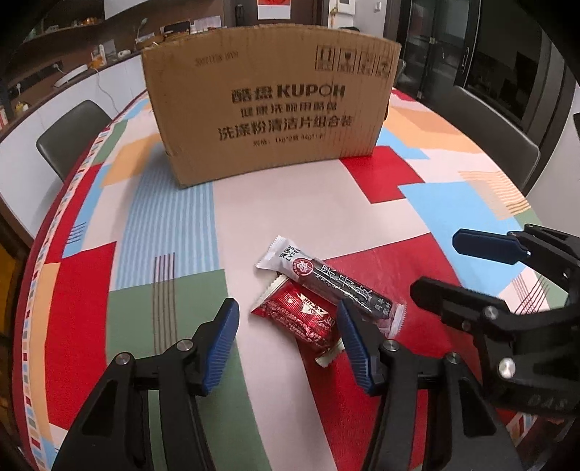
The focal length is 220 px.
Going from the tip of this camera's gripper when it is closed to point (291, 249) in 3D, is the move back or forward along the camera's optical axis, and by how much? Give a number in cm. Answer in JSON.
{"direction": "forward", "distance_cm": 2.4}

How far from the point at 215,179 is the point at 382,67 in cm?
20.6

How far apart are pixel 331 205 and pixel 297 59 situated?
0.135m

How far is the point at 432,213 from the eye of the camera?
19.8 centimetres

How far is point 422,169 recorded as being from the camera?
0.807 feet

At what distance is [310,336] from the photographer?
0.391 ft

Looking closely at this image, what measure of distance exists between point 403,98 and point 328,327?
0.655m

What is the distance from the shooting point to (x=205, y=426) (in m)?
0.096

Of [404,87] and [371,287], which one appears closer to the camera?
[371,287]

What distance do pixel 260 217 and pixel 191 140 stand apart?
95 mm

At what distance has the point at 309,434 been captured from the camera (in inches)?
3.80

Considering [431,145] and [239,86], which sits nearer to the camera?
[239,86]

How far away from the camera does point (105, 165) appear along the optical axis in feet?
0.849

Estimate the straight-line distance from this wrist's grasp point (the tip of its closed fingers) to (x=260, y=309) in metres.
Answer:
0.017

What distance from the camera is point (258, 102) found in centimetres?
15.9

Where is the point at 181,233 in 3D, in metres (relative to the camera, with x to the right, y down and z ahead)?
(-0.093, -0.012, 0.179)

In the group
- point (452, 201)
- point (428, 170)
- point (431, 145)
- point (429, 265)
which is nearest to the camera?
point (429, 265)

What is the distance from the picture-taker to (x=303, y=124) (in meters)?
0.190

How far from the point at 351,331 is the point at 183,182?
202 millimetres

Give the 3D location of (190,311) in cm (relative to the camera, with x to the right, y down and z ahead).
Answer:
(-6.7, 4.5, 14.1)

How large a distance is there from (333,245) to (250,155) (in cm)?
11.8

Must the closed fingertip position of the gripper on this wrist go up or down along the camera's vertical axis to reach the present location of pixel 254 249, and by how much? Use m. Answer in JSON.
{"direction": "up", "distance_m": 0.032}

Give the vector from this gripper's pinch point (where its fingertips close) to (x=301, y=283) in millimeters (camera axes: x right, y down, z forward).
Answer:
(9, -11, 11)

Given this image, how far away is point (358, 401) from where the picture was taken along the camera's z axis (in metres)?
0.108

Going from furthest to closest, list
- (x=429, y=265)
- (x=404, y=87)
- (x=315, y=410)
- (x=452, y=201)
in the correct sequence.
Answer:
(x=404, y=87) > (x=452, y=201) > (x=429, y=265) > (x=315, y=410)

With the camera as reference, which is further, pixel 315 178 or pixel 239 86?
pixel 315 178

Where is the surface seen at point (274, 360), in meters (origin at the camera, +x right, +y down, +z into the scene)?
(-0.008, 0.070, 0.124)
